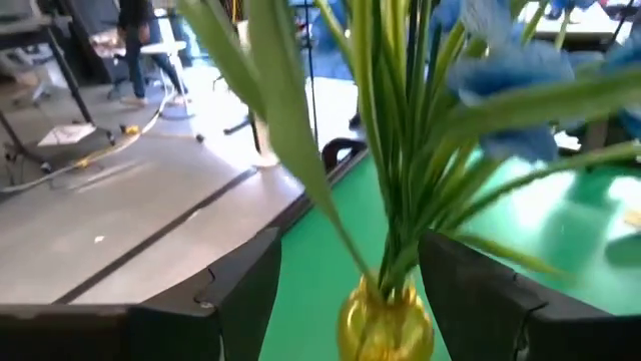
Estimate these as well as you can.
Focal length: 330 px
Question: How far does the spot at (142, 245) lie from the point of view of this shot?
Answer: It's roughly 1819 mm from the lens.

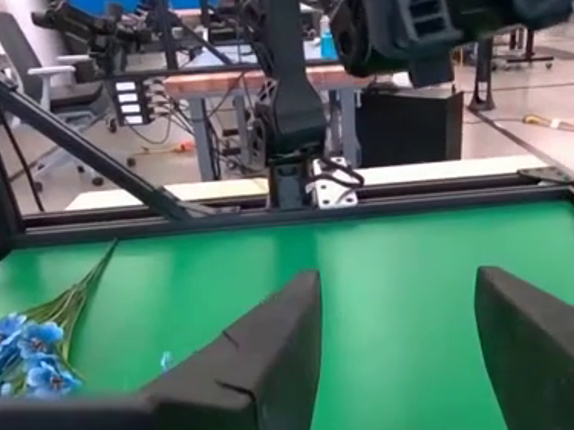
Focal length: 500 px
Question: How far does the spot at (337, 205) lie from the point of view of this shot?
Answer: It's roughly 634 mm from the lens.

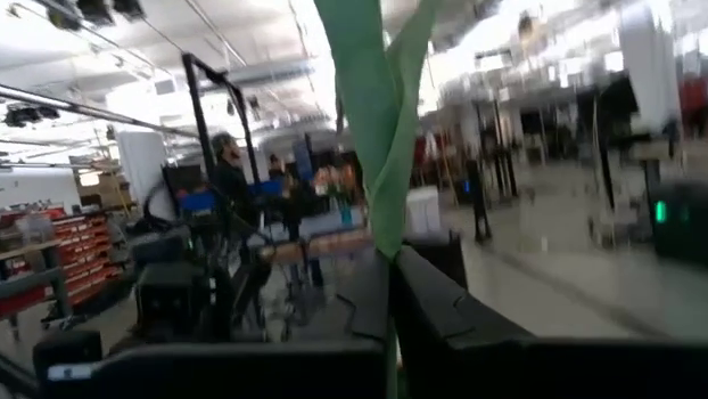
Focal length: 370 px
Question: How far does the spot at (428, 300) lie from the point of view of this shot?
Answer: It's roughly 73 mm from the lens.

